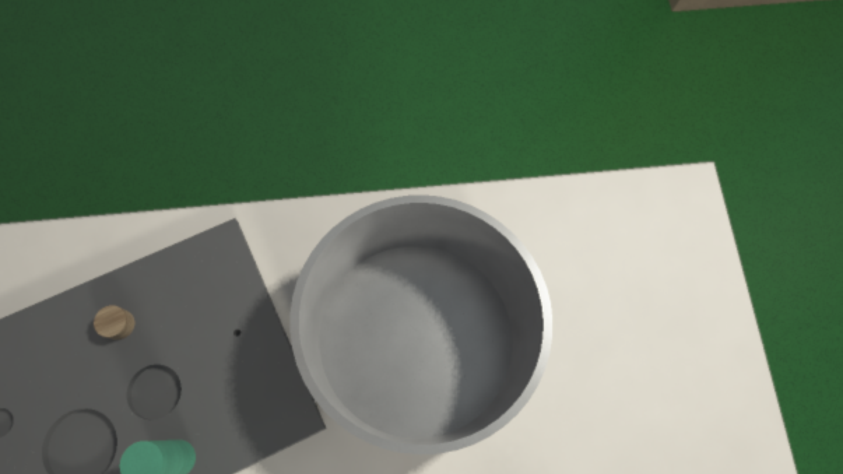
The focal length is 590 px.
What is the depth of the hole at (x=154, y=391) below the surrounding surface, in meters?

0.007

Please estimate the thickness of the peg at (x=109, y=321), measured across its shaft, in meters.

0.019

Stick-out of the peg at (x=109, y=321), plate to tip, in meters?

0.013

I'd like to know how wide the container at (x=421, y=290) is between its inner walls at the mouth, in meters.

0.127

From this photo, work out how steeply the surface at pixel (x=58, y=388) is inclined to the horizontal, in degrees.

0

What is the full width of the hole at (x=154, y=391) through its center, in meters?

0.034

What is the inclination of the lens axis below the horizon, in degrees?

71

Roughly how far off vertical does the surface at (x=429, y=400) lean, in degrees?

90

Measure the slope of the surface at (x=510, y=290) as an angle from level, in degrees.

88

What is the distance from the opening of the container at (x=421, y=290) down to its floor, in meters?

0.072

